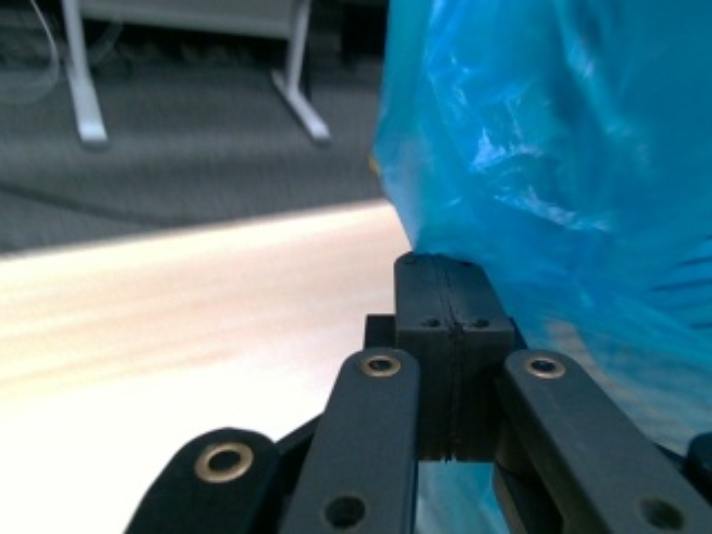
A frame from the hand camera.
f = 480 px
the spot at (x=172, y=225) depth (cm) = 130.7
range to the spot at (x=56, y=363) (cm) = 26.9
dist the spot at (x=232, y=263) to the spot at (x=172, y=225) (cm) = 103.4
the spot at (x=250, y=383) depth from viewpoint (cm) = 28.5
